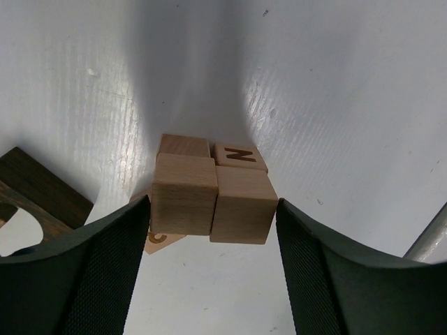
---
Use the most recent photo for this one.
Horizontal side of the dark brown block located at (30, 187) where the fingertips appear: right
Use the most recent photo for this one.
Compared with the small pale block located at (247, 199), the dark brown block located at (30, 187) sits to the left in the photo.
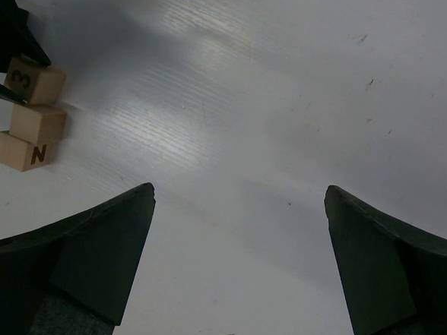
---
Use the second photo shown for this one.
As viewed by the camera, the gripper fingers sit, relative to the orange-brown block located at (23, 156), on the right.
